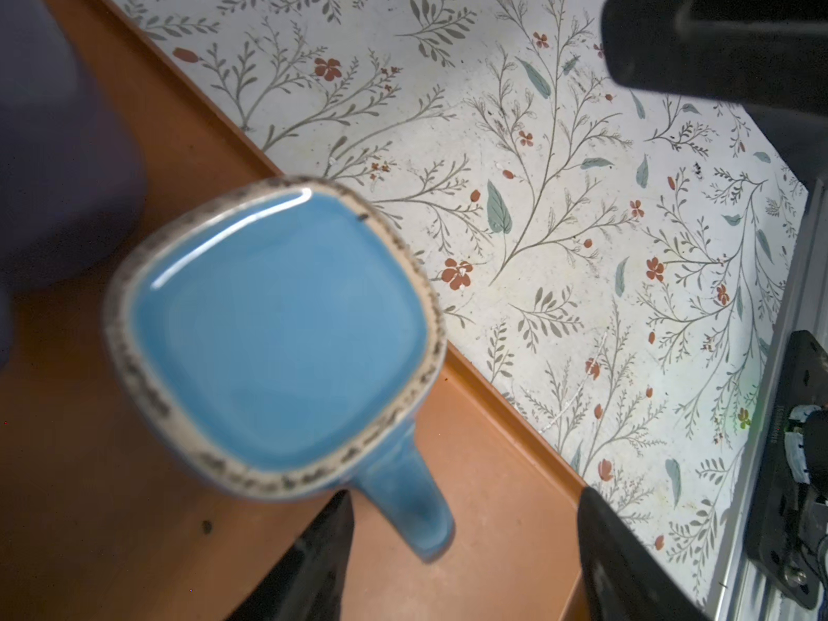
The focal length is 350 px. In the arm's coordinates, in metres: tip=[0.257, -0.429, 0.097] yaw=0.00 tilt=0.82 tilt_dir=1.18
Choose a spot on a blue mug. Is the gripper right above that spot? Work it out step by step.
Blue mug: at (278, 330)
Where the gripper would land: (398, 471)
Gap right in the picture ≈ -0.046 m
Gap up in the picture ≈ 0.037 m
Picture right, in the arm's axes = (cos(yaw), sin(yaw)) = (cos(0.00), sin(0.00)) = (1.000, 0.000)
Picture up, in the arm's axes = (-sin(yaw), cos(yaw)) = (0.000, 1.000)
Move = gap right · picture right + gap up · picture up = -0.046 · (1.000, 0.000) + 0.037 · (0.000, 1.000) = (-0.046, 0.037) m
Goal = tip + move = (0.257, -0.429) + (-0.046, 0.037) = (0.211, -0.392) m
Length of the move = √((-0.046)² + 0.037²) = 0.059 m
Lined up (within 0.02 m)? 0.059 ≥ 0.02, so no
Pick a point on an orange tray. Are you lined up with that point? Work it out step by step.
Orange tray: at (72, 510)
Where the gripper would land: (398, 471)
Gap right in the picture ≈ -0.112 m
Gap up in the picture ≈ -0.004 m
Picture right, in the arm's axes = (cos(yaw), sin(yaw)) = (cos(0.00), sin(0.00)) = (1.000, 0.000)
Picture up, in the arm's axes = (-sin(yaw), cos(yaw)) = (0.000, 1.000)
Move = gap right · picture right + gap up · picture up = -0.112 · (1.000, 0.000) + (-0.004) · (0.000, 1.000) = (-0.112, -0.004) m
Goal = tip + move = (0.257, -0.429) + (-0.112, -0.004) = (0.145, -0.433) m
Length of the move = √((-0.112)² + (-0.004)²) = 0.112 m
Lined up (within 0.02 m)? 0.112 ≥ 0.02, so no
